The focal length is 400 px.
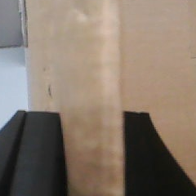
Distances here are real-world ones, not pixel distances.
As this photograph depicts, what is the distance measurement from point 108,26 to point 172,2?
0.26m

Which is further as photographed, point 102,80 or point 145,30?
point 145,30

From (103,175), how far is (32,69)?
0.15 meters

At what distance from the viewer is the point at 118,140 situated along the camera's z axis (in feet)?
0.28

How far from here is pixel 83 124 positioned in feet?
0.31

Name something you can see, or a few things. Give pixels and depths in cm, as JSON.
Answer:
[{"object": "box", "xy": [71, 18], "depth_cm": 10.4}]

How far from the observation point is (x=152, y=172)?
0.09 meters

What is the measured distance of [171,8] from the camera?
335 millimetres

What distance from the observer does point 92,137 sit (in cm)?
9.0

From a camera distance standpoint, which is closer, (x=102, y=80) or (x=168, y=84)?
(x=102, y=80)

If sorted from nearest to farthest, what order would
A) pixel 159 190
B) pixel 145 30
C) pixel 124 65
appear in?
pixel 159 190, pixel 145 30, pixel 124 65

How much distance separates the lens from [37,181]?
3.37 inches

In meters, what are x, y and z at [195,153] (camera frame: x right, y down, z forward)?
(0.086, 0.048, 0.375)

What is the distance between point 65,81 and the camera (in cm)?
11.0

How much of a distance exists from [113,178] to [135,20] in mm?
282

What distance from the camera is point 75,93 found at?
0.10 m

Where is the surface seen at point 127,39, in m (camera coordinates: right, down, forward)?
(0.030, -0.060, 0.415)
